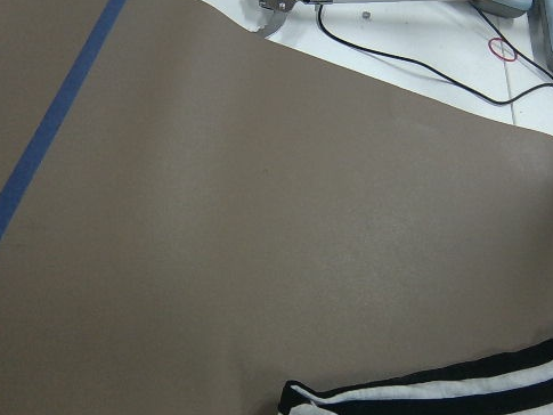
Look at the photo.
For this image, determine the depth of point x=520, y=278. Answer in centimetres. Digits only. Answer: 33.4
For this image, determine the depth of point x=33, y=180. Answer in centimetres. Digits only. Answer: 27.1
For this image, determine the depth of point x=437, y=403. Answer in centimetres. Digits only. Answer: 26.9
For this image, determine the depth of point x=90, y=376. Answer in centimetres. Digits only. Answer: 22.9
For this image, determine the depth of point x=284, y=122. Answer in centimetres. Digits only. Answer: 34.5
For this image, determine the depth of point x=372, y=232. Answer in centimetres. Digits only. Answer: 31.8
